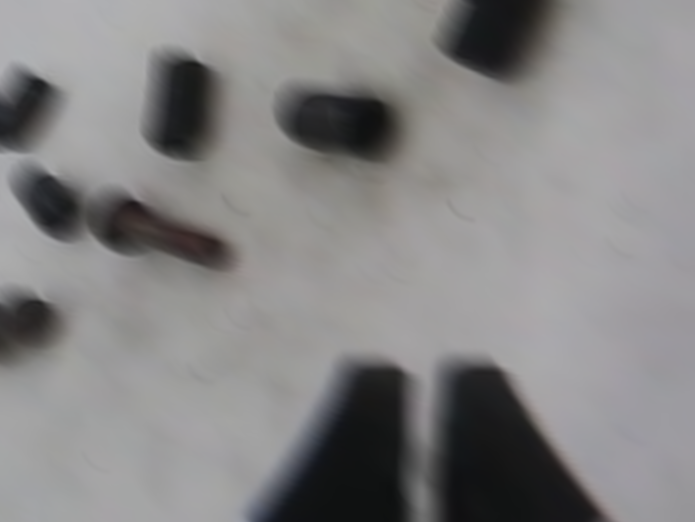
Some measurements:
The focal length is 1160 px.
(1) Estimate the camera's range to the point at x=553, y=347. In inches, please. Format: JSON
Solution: {"value_in": 10.1}
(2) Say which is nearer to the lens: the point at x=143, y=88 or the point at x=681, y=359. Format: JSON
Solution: {"value": "point at x=681, y=359"}
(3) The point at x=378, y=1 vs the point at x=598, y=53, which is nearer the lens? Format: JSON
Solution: {"value": "point at x=598, y=53"}
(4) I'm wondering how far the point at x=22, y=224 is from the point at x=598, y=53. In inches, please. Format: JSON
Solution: {"value_in": 12.1}
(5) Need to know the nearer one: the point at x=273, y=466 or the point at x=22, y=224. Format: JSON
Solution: {"value": "point at x=273, y=466"}
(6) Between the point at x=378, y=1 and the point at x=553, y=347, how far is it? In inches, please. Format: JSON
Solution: {"value_in": 5.4}
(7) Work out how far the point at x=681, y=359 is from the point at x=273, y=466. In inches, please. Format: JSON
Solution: {"value_in": 5.2}
